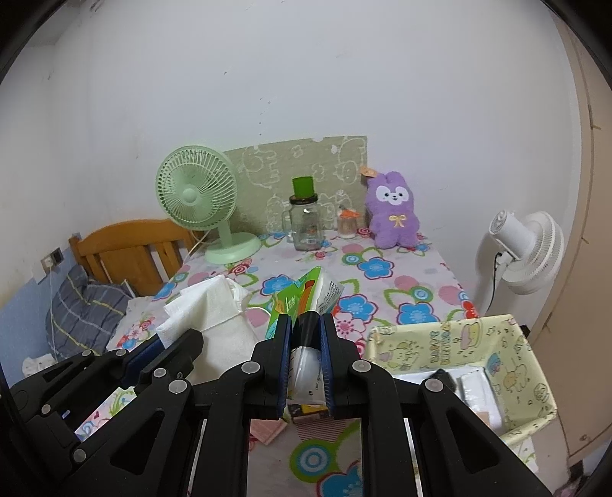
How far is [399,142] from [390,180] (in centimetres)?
12.6

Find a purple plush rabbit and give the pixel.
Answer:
(394, 214)

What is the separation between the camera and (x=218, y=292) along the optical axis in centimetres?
15.3

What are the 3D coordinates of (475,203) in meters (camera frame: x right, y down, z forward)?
(0.576, -0.197, 0.624)

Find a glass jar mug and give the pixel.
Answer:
(306, 226)

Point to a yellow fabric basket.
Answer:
(524,346)

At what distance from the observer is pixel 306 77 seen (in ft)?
1.660

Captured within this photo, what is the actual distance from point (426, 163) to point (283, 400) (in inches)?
28.61

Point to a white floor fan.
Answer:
(528,245)

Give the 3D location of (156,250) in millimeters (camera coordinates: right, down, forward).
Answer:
(-596, -48, 817)

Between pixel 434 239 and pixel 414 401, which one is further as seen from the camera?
pixel 434 239

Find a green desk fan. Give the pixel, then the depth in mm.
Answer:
(199, 199), 479 mm

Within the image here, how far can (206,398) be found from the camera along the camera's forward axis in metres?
0.065

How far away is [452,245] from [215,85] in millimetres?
935

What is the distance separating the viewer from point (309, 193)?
0.556 m

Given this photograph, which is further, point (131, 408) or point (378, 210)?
point (378, 210)

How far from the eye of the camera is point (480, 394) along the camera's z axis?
0.658 feet

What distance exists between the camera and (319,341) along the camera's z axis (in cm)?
10.7

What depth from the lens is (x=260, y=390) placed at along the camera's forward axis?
0.071 m

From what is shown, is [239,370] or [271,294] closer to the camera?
[239,370]

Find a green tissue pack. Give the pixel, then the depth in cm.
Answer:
[302, 294], 12.5 cm

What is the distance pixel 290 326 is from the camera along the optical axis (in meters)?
0.112

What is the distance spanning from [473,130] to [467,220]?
1.014 feet
